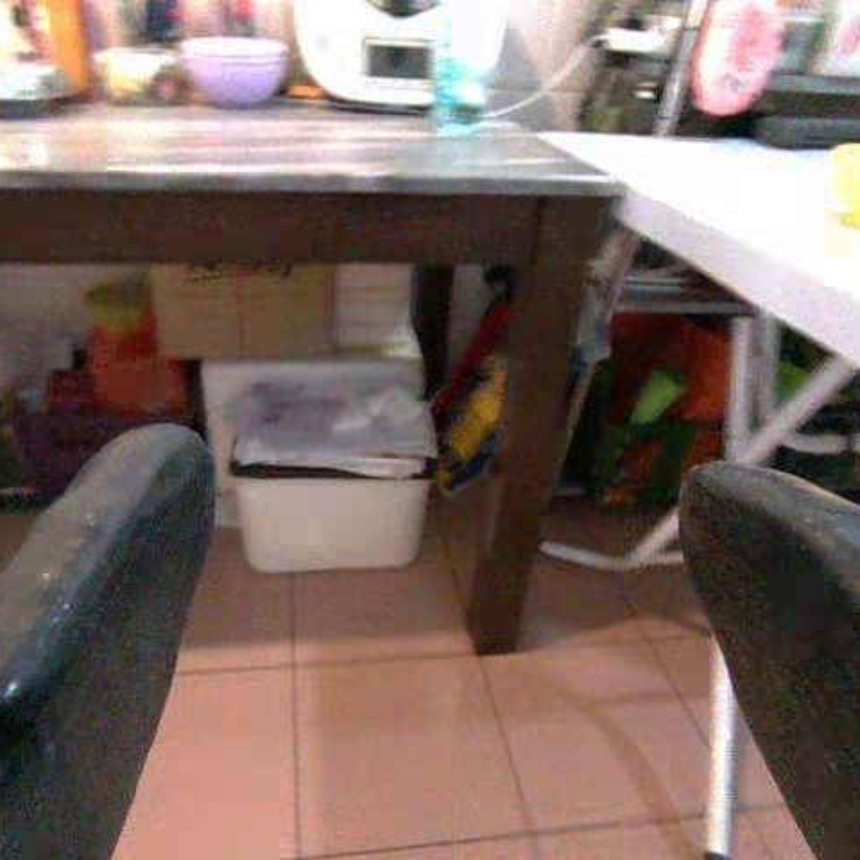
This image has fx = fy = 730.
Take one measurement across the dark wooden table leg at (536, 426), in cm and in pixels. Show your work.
Actual span ≈ 7.7 cm
Edges: (503, 420), (563, 431)
Apparent span = √((563 − 503)² + (431 − 420)²) = 61 px
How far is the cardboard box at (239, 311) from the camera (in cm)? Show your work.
Actual span ≈ 28.9 cm
Edges: (156, 311), (334, 311)
Apparent span = 334 − 156 = 178 px
Distance = focal length × actual span ÷ apparent span = 730 × 28.9 ÷ 178 = 118.5 cm
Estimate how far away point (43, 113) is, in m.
0.870
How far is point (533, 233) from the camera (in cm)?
76.9
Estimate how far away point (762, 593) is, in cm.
8.3
